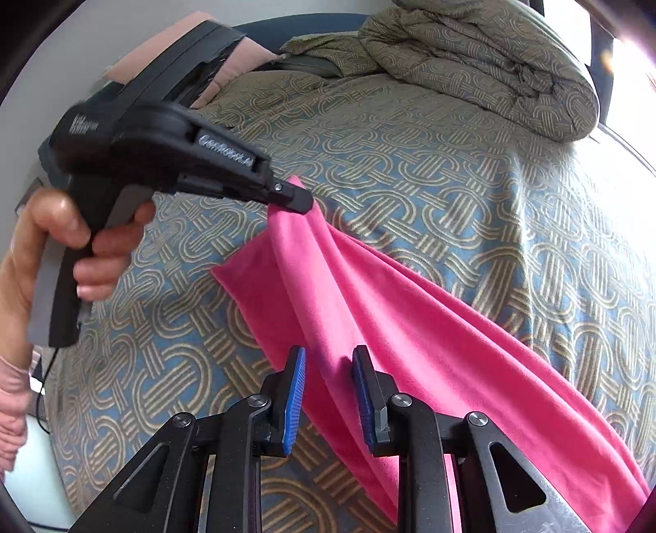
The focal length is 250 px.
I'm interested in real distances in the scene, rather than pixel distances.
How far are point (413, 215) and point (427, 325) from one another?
12.9 cm

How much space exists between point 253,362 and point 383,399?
4.72 inches

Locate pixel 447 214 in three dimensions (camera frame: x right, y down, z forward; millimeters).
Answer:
(122, -76, 234)

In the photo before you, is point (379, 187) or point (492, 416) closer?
point (492, 416)

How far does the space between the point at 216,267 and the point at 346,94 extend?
45.6cm

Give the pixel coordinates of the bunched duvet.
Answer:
(492,73)

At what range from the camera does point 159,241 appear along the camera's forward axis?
0.270 m

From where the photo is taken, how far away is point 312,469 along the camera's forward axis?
0.419ft

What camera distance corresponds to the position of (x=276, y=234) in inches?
6.75

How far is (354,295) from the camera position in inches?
6.32

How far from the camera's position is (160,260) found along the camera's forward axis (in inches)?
9.80

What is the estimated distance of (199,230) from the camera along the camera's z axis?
0.266 metres

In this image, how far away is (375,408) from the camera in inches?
2.99

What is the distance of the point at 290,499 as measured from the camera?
0.382ft

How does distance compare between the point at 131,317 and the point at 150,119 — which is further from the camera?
the point at 131,317

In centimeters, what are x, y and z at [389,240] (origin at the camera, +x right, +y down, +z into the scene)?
(5.3, -4.2, 21.9)

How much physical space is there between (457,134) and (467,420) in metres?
0.415

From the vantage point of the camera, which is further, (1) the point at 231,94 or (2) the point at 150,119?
(1) the point at 231,94
